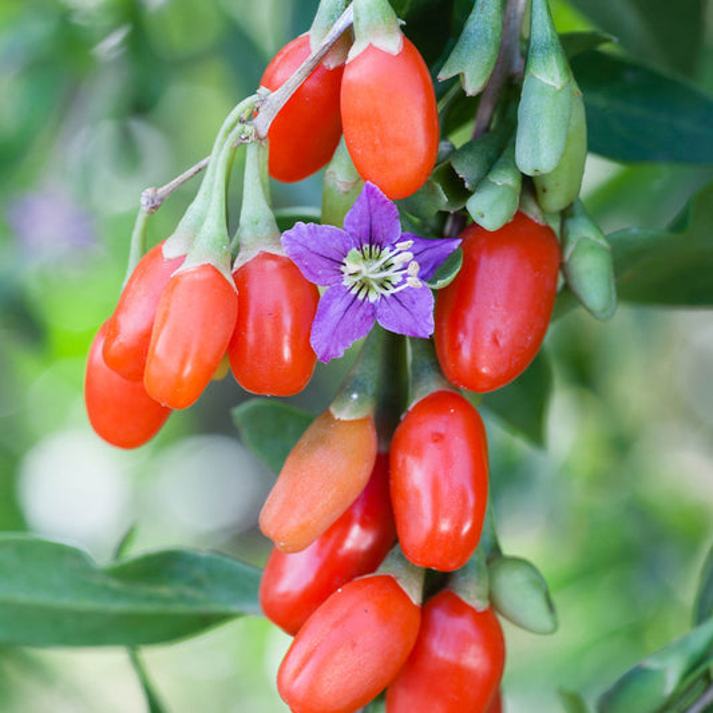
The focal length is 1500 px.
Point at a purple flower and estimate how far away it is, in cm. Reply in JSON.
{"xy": [367, 273], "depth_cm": 15.3}
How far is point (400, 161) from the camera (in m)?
0.141
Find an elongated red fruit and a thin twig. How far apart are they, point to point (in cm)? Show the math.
Elongated red fruit: at (496, 304), depth ≈ 15.1 cm
Thin twig: at (264, 109), depth ≈ 14.6 cm
Difference in the image plane ≈ 3.0 cm
Depth difference = 15.1 − 14.6 = 0.5 cm
Straight-line distance = √(difference in the image plane² + depth difference²) = √(3.0² + 0.5²) = 3.0 cm
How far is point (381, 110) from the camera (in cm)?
14.0
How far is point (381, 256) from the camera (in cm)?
15.2
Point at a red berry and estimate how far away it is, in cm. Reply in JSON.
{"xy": [439, 480], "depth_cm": 14.9}
